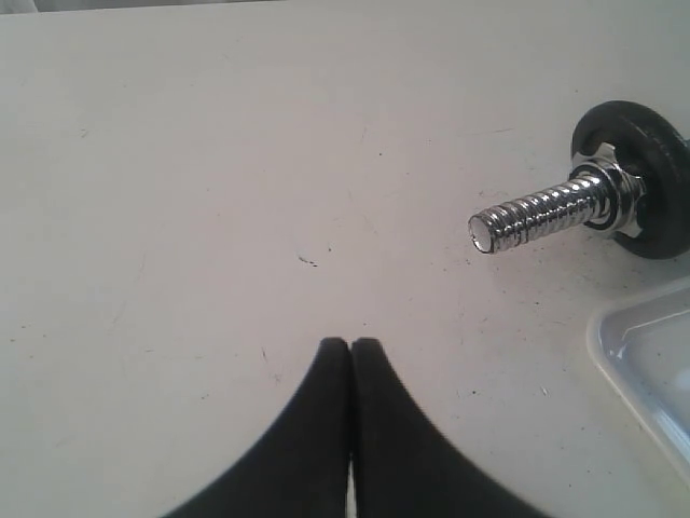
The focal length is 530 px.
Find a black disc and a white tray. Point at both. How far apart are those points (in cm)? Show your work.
Black disc: at (652, 151), depth ≈ 25.3 cm
White tray: at (638, 340), depth ≈ 26.5 cm
Gap in the image plane ≈ 9.1 cm
Depth gap = 26.5 − 25.3 = 1.2 cm
Total distance = √(gap in the image plane² + depth gap²) = √(9.1² + 1.2²) = 9.2 cm
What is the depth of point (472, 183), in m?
0.36
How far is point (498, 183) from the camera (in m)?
0.36
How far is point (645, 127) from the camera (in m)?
0.26
